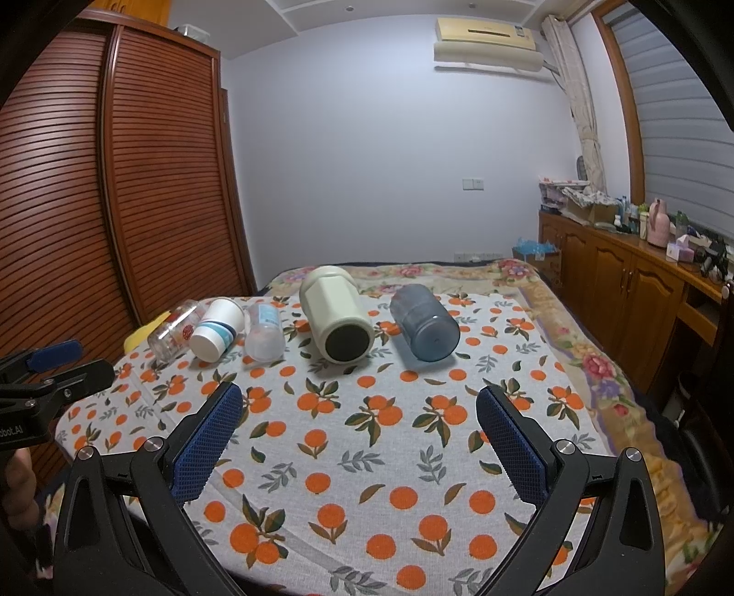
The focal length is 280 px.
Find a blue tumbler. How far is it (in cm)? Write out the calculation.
Location: (431, 333)
Endpoints: (404, 336), (444, 307)
Apparent span = √((444 − 404)² + (336 − 307)²) = 49 px
Physical span ≈ 6.0 cm
Depth = focal length × physical span / apparent span = 280 × 6.0 / 49 = 34.3 cm
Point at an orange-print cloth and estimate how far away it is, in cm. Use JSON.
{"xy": [358, 478], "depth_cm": 19.9}
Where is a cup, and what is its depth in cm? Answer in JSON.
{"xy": [223, 321], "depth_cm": 37.7}
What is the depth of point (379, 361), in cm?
34.9
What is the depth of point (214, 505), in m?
0.167
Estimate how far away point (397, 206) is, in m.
2.164
